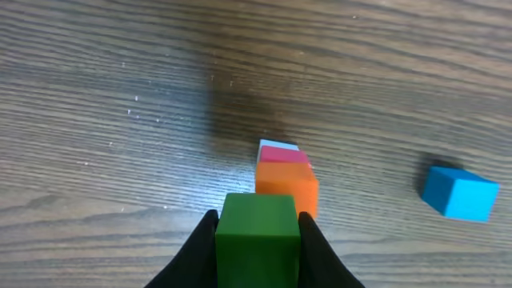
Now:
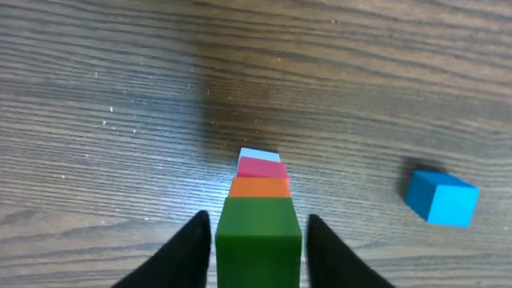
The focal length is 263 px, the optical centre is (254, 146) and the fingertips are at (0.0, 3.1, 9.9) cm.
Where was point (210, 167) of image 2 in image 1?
[230, 158]
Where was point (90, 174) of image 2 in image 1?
[113, 162]
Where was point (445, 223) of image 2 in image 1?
[462, 220]
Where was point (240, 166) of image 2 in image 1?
[260, 157]
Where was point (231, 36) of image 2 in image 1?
[255, 29]
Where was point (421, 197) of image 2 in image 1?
[437, 192]
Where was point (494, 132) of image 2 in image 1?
out of view
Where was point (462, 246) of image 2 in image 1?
[478, 244]
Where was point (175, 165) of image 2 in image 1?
[196, 155]
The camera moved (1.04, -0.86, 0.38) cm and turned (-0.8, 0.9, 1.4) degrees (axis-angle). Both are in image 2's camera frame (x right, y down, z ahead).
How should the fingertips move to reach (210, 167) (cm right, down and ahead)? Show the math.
Match in image 1: (230, 158)
Lens distortion: small
With the camera's turn undone = (230, 158) rotated by (0.8, -0.9, -1.4) degrees = (226, 155)
Disparity in x = 226 − 210 = 16 px
Pixels from centre = 226 − 254 = -28 px
Depth = (focal length × move right − pixels from centre × move ahead) ÷ disparity = (263 × 1.04 − (-28) × 0.38) ÷ 16 = (273.52 − (-10.64)) ÷ 16 = 284.16 ÷ 16 = 17.8 cm
Right of the camera = (x − centre x) × depth ÷ focal length = (210 − 254) × 17.8 ÷ 263 = -3.0 cm
Down from the camera = (y − centre y) × depth ÷ focal length = (167 − 146) × 17.8 ÷ 263 = 1.4 cm
From the fingertips = (right, down, depth) − fingertips = (-3.0, 1.4, 17.8) − (0.0, 3.1, 9.9) = (-3.0, -1.7, 7.9) cm
Between the fingers? no
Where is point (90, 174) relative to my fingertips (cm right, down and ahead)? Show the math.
Match in image 1: (113, 162)
Lens distortion: small
With the camera's turn undone = (113, 162) rotated by (0.8, -0.9, -1.4) degrees = (108, 162)
Disparity in x = 108 − 90 = 18 px
Pixels from centre = 108 − 254 = -146 px
Depth = (focal length × move right − pixels from centre × move ahead) ÷ disparity = (263 × 1.04 − (-146) × 0.38) ÷ 18 = (273.52 − (-55.48)) ÷ 18 = 329 ÷ 18 = 18.3 cm
Right of the camera = (x − centre x) × depth ÷ focal length = (90 − 254) × 18.3 ÷ 263 = -11.4 cm
Down from the camera = (y − centre y) × depth ÷ focal length = (174 − 146) × 18.3 ÷ 263 = 1.9 cm
From the fingertips = (right, down, depth) − fingertips = (-11.4, 1.9, 18.3) − (0.0, 3.1, 9.9) = (-11.4, -1.2, 8.4) cm
Between the fingers? no
